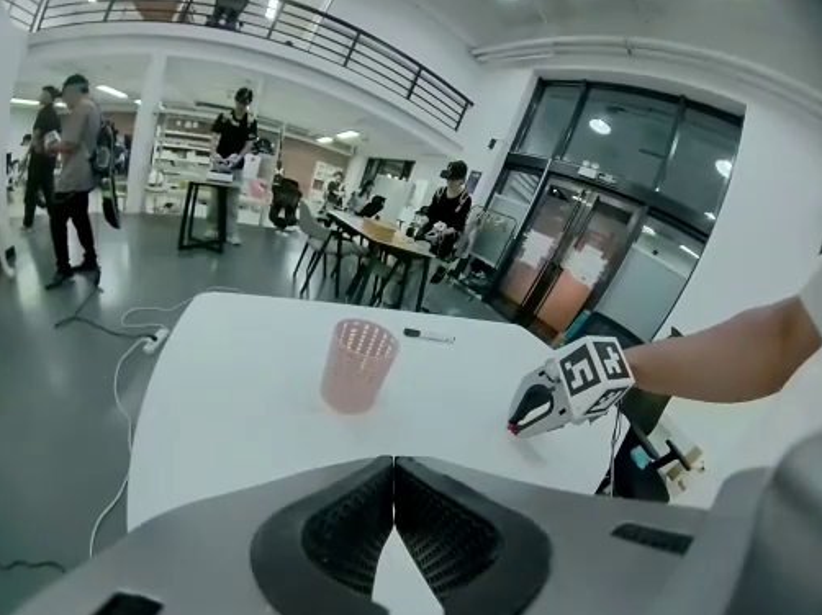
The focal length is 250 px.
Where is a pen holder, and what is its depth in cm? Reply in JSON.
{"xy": [359, 365], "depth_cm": 29.3}
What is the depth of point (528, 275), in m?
3.752
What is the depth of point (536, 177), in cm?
348.9
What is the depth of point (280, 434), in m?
0.263
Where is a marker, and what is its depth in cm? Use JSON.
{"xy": [431, 337], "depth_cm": 62.0}
